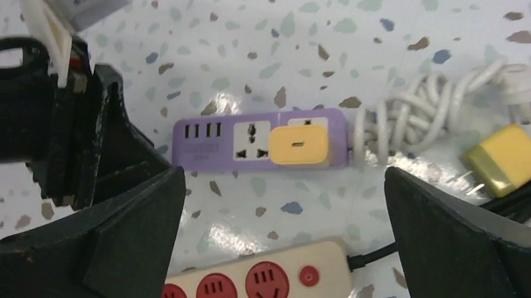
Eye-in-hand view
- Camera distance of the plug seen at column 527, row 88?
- roughly 238 millimeters
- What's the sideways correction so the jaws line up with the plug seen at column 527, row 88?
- right 169 millimeters
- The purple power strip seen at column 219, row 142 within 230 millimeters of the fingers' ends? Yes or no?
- yes
